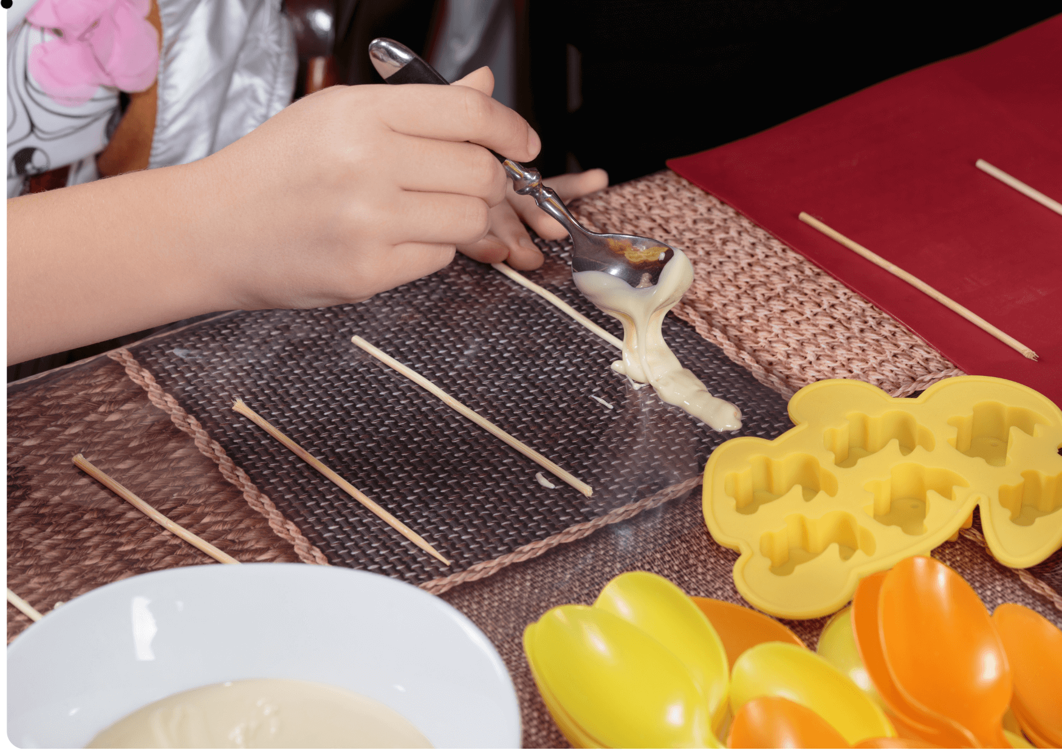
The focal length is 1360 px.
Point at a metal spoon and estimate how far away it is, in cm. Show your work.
Position in the image: (528, 181)
Edges: (370, 42), (655, 283)
Size in pixels = √((655 − 370)² + (283 − 42)²) = 373 px
Real size ≈ 15.4 cm
Distance from the camera = focal length × real size ÷ size in pixels = 1360 × 15.4 ÷ 373 = 56.2 cm
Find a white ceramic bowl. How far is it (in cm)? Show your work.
Position in the image: (258, 643)
Edges: (8, 652), (496, 652)
Size in pixels = 496 − 8 = 488 px
Real size ≈ 14.5 cm
Distance from the camera = focal length × real size ÷ size in pixels = 1360 × 14.5 ÷ 488 = 40.4 cm
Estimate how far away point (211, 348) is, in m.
0.568
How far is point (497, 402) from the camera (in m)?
0.545
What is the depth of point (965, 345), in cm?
56.2
